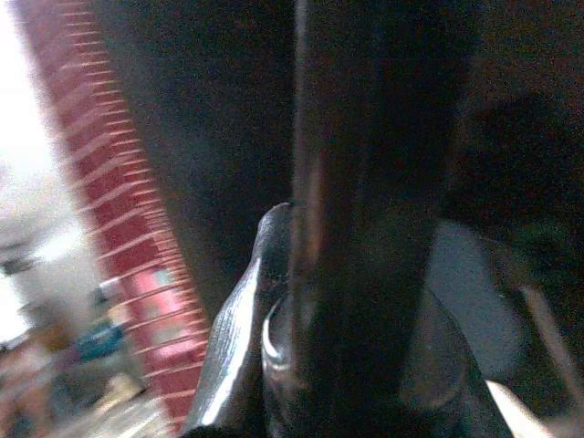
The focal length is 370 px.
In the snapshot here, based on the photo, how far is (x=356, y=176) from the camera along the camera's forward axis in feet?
0.18

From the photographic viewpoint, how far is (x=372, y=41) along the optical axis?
4.4 centimetres

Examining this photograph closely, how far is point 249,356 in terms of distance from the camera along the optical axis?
0.06 m

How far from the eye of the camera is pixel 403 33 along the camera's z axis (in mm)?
45

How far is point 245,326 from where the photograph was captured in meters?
0.06

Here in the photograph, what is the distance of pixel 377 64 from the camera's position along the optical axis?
0.160ft

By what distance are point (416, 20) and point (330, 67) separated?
1.1 centimetres

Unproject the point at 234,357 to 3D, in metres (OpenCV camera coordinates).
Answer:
(-0.010, 0.023, 0.060)

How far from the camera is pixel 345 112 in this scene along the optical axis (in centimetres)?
5.3

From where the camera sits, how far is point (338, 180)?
5.6 cm

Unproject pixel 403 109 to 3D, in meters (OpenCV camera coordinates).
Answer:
(0.016, -0.016, 0.054)

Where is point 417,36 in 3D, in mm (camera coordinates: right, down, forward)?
(15, -22, 45)

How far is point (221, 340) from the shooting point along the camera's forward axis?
0.06 m
